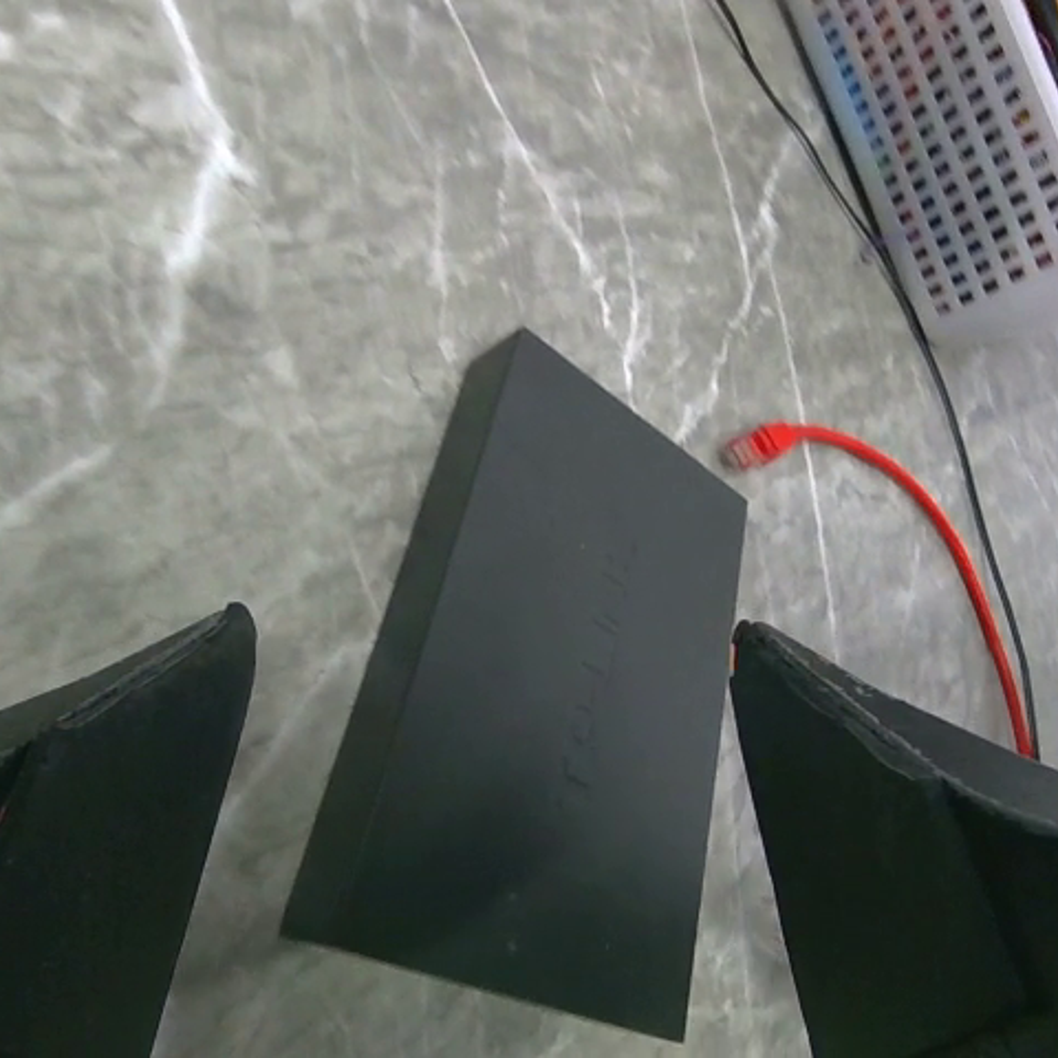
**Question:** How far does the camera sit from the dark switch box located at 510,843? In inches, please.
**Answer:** 7.5 in

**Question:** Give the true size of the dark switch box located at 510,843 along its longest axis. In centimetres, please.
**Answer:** 15.4 cm

